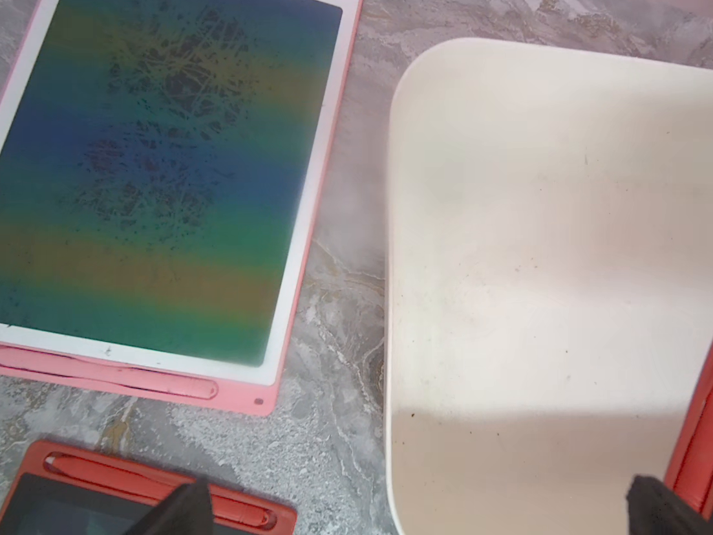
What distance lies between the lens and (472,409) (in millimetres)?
268

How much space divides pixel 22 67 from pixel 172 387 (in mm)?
201

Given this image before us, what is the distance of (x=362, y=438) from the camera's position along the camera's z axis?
10.52 inches

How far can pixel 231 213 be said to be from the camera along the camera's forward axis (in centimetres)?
28.0

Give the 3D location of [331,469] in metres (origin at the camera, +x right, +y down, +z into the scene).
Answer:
(-0.013, 0.111, 0.265)

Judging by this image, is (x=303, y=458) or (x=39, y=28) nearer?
(x=303, y=458)

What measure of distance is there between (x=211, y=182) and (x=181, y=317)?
0.078 m

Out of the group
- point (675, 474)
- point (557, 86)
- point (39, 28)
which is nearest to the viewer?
point (675, 474)

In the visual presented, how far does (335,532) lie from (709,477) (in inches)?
7.70

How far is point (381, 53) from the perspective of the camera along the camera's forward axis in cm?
30.6

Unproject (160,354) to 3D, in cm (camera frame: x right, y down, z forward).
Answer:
(-10.8, 4.5, 26.6)

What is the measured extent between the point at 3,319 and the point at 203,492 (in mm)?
228

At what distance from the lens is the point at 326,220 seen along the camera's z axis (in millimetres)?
287

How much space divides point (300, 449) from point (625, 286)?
23.8 cm

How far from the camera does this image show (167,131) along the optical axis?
0.286 meters

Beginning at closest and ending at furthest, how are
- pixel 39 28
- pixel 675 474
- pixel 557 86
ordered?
pixel 675 474
pixel 557 86
pixel 39 28

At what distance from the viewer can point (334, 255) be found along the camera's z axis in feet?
0.930

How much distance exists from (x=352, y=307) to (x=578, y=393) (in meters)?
0.157

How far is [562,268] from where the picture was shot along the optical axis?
0.284m

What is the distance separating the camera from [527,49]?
224 mm

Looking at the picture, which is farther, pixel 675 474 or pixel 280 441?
pixel 280 441

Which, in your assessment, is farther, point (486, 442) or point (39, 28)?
point (39, 28)

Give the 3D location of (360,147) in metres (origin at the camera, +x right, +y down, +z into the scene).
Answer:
(0.004, -0.076, 0.295)
